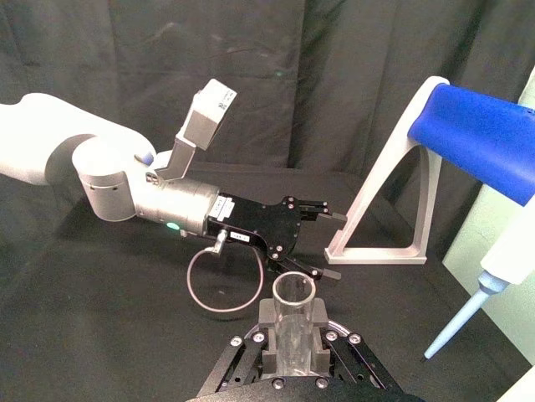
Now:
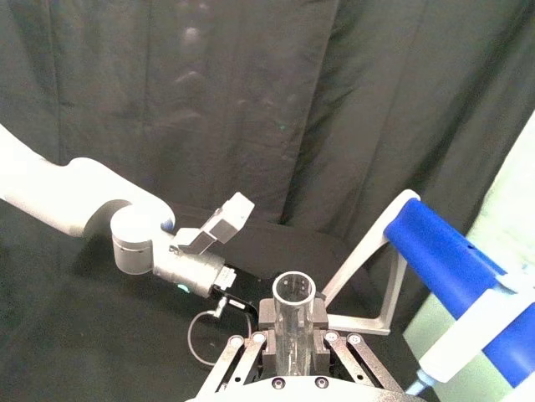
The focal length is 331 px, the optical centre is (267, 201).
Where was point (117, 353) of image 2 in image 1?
[111, 311]
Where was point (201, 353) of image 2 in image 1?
[208, 302]
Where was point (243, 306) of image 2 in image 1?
[248, 239]
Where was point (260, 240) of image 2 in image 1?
[267, 185]
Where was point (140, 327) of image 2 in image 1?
[136, 282]
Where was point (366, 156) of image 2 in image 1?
[375, 73]
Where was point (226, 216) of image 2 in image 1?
[199, 107]
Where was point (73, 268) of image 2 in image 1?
[57, 231]
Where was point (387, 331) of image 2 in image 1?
[423, 258]
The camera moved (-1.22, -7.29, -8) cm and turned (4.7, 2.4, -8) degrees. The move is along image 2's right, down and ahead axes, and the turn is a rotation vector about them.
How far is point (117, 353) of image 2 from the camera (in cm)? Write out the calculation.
Same point in image 1: (111, 311)
Lens distortion: small
Without the rotation = (111, 311) rotated by (-4.7, -2.4, 8) degrees = (72, 320)
Parallax in x = 72 - 117 = -45 px
Pixels from centre = 72 - 267 = -195 px
Depth = (focal length * move right - pixels from centre * move ahead) / parallax = (331 * (-1.22) - (-195) * (-8)) / (-45) = (-403.82 - 1560) / (-45) = -1963.82 / (-45) = 43.6 cm
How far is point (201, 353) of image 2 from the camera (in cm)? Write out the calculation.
Same point in image 1: (208, 302)
Lens distortion: small
Without the rotation = (208, 302) rotated by (-4.7, -2.4, 8) degrees = (176, 323)
Parallax in y = 323 - 353 = -30 px
Pixels from centre = 323 - 201 = 122 px
Depth = (focal length * move down - pixels from centre * move ahead) / parallax = (331 * (-7.29) - 122 * (-8)) / (-30) = (-2412.99 - (-976)) / (-30) = -1436.99 / (-30) = 47.9 cm
